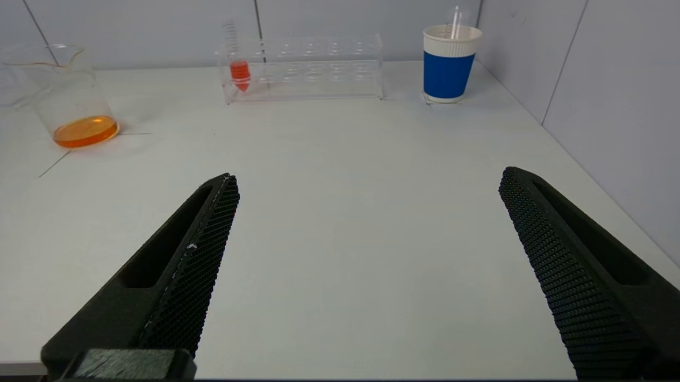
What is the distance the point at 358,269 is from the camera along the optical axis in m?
0.270

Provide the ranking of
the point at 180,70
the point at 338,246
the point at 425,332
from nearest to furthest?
the point at 425,332 < the point at 338,246 < the point at 180,70

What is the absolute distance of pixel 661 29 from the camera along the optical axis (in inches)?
10.78

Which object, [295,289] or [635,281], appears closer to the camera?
[635,281]

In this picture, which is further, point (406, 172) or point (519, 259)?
point (406, 172)

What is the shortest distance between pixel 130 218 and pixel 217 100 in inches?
10.67

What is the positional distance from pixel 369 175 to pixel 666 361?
12.36 inches

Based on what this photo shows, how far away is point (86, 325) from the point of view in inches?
2.66

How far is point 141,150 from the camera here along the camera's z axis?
0.427 m

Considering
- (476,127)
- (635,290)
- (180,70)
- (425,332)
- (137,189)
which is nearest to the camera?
(635,290)

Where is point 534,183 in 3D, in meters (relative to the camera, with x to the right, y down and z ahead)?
(0.061, -0.002, 0.109)

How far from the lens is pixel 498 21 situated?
0.558m

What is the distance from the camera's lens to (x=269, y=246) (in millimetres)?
293

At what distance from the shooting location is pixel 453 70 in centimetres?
46.7

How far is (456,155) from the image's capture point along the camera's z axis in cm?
39.5

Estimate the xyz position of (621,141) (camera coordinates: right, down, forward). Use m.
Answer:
(0.257, -0.045, 0.316)

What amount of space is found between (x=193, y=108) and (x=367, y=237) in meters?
0.363

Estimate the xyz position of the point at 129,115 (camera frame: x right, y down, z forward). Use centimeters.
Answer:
(-30.5, -11.0, 50.8)

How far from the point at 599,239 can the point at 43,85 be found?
1.692 feet

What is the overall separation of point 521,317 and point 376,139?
10.05 inches

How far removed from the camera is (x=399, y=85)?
0.561 m

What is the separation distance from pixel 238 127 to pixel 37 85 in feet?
0.718

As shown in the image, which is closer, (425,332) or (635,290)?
(635,290)
